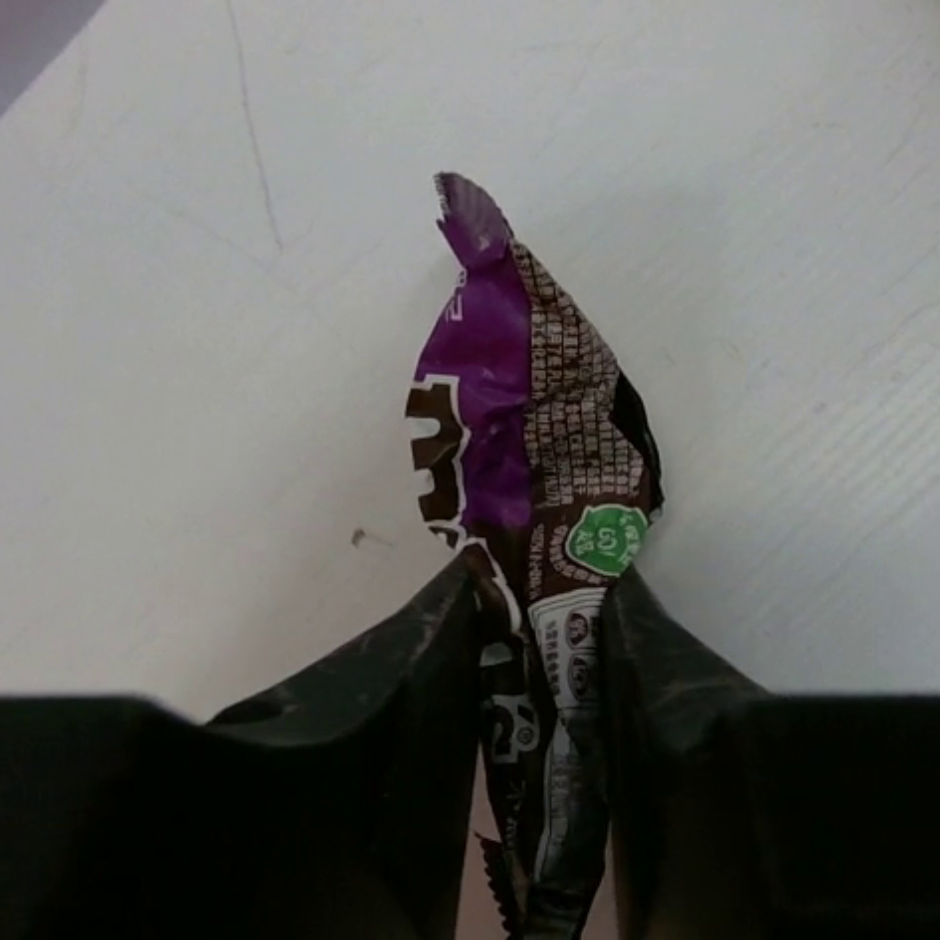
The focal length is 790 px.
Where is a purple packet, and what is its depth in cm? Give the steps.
Position in the image: (532, 443)
Edge pixels: (497, 206), (600, 879)
Apparent size = √((600 - 497)² + (879 - 206)²) = 681 px
Physical size ≈ 10.4 cm
Depth = focal length × physical size / apparent size = 790 × 10.4 / 681 = 12.1 cm
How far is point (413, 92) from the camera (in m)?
0.18
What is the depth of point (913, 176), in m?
0.15
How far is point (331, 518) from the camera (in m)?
0.17
